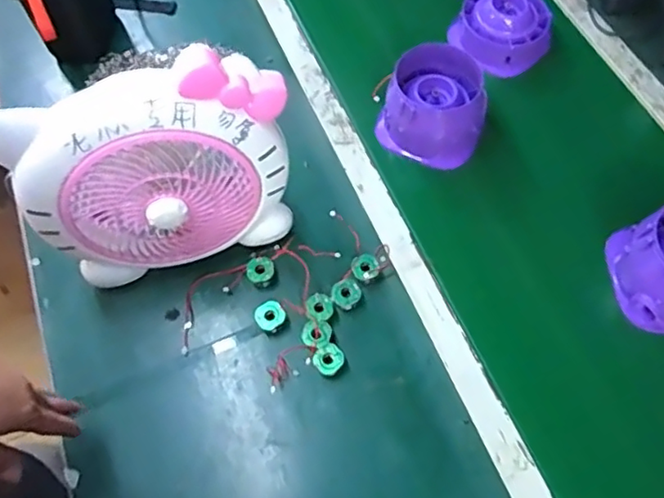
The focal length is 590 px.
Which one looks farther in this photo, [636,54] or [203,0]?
[203,0]

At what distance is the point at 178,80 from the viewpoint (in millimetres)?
512

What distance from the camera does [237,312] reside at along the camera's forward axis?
27.11 inches

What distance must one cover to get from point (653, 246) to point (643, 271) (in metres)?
0.033

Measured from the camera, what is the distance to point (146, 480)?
62.1 cm

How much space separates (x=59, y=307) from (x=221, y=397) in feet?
0.714

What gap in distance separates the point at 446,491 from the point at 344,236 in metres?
0.300

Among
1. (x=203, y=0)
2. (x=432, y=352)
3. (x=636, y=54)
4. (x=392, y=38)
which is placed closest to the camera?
(x=432, y=352)

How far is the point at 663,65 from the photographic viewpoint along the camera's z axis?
0.794m

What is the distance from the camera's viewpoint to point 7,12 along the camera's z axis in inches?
36.05

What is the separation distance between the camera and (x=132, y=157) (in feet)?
1.821

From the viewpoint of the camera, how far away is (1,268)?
115.1 cm

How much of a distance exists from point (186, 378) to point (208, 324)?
0.062 meters

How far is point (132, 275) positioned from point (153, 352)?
9.0 centimetres

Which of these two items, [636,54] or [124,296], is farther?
[636,54]

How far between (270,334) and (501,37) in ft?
1.715

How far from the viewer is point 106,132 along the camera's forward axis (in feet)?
1.719

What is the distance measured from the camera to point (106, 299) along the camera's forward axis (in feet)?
2.309

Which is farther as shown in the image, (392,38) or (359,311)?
(392,38)

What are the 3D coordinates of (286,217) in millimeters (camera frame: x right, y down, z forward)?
(-52, -37, 694)

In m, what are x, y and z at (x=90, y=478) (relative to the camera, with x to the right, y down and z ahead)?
(-0.238, 0.226, 0.625)

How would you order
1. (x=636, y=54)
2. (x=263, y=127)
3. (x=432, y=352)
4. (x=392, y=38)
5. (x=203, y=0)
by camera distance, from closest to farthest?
(x=263, y=127)
(x=432, y=352)
(x=636, y=54)
(x=203, y=0)
(x=392, y=38)

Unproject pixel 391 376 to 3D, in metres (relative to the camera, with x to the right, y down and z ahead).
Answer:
(0.066, 0.138, 0.653)
